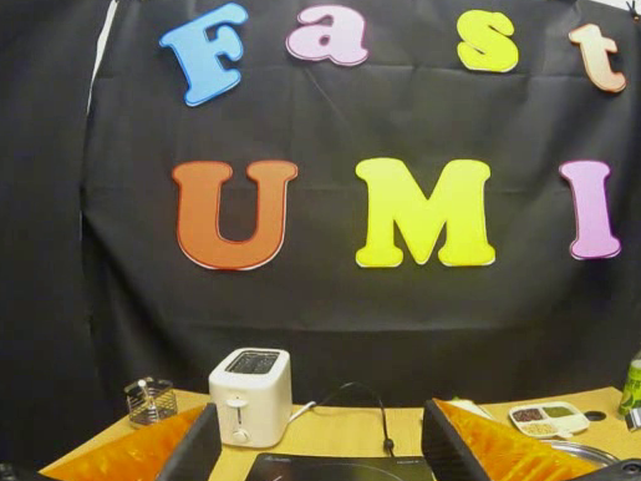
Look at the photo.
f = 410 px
(1) what depth is point [556, 123] at
Roughly is fine. Spell it out.
Solution: Nine hundred forty-seven millimetres
(2) Tell me how far into the scene point [161, 173] sits, measured from the camera. Roughly is fine. Spell it out.
Solution: Nine hundred eighty-four millimetres
(3) Which object, point [92, 421] or point [505, 15], has more distance to the camera?
Solution: Point [505, 15]
(4) Point [224, 56] is how far from the camera? Roughly is fine. Spell it out.
Solution: One thousand twenty-five millimetres
(5) Is point [290, 246] at less than 500 millimetres from the camera? Answer yes or no.
Solution: No
(6) What is the depth value of point [252, 110]? Roughly is fine. Spell it out.
Solution: One thousand eight millimetres
